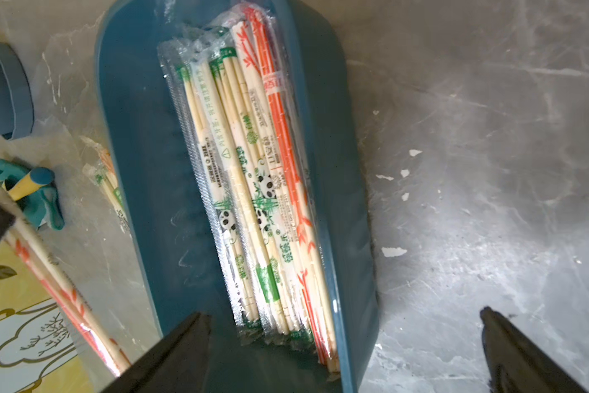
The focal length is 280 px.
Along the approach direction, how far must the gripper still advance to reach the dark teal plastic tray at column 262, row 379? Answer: 2 inches.
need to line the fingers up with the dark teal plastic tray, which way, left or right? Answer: Left.
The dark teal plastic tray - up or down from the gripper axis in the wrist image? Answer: Down.
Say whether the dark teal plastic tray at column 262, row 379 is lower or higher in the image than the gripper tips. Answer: Lower.
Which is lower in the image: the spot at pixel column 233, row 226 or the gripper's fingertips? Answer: The gripper's fingertips.
